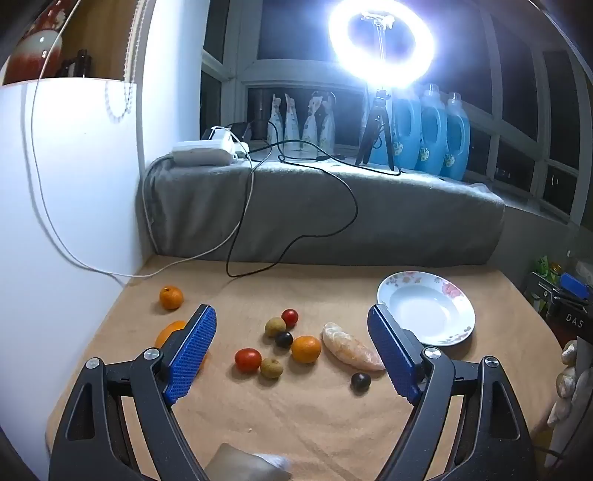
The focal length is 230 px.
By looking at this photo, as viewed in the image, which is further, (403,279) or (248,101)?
(248,101)

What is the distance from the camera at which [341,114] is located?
3.145 ft

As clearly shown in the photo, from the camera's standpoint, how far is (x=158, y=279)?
38.4 cm

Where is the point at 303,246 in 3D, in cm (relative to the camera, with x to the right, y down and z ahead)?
(2.2, 0.1, 44.1)

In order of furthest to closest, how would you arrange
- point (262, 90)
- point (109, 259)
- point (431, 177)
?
point (262, 90), point (431, 177), point (109, 259)

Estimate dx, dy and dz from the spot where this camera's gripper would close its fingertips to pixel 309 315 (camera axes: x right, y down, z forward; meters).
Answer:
(0.026, 0.072, 0.205)

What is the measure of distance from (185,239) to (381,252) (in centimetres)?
40.3

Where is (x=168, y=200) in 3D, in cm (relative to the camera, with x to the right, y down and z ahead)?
(-24.0, -8.8, 38.8)

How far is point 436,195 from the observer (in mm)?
381

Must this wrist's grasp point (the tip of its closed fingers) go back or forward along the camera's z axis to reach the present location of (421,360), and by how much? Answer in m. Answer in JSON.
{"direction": "back", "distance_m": 0.064}

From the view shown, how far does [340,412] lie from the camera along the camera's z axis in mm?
197

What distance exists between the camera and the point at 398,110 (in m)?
0.539

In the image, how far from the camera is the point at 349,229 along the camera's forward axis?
0.423m

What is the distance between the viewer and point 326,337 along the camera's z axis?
281mm

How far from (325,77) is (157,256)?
3.384 feet

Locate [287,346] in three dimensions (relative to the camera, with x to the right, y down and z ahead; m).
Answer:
(-0.007, 0.131, 0.276)

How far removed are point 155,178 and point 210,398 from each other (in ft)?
1.265

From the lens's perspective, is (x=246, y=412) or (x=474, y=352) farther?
(x=474, y=352)

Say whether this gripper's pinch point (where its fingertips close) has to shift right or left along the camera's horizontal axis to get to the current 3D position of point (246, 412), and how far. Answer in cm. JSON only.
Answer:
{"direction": "left", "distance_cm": 4.9}

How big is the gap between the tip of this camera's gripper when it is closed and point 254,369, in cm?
16.3

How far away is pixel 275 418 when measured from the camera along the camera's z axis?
19.1 centimetres

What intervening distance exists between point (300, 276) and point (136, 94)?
0.491m

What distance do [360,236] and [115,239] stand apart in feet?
1.507

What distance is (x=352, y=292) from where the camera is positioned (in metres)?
0.386

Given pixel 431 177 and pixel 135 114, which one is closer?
pixel 135 114

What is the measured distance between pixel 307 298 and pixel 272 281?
73 mm

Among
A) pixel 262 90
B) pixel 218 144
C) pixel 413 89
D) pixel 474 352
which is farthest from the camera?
pixel 262 90
